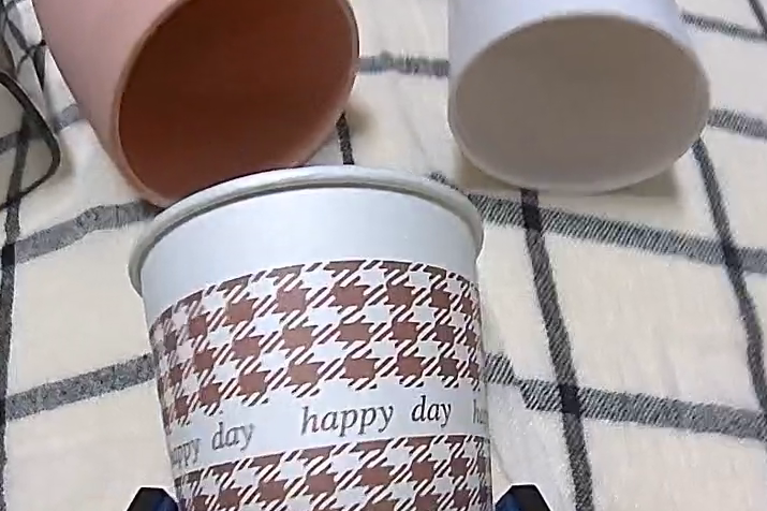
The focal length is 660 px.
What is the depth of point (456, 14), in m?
0.16
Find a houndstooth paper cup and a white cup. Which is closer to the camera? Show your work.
Houndstooth paper cup: pixel (327, 454), depth ≈ 9.6 cm
White cup: pixel (574, 68), depth ≈ 13.7 cm
Depths: 9.6 < 13.7
Answer: houndstooth paper cup
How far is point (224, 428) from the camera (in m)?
0.10
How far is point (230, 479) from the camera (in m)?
0.10
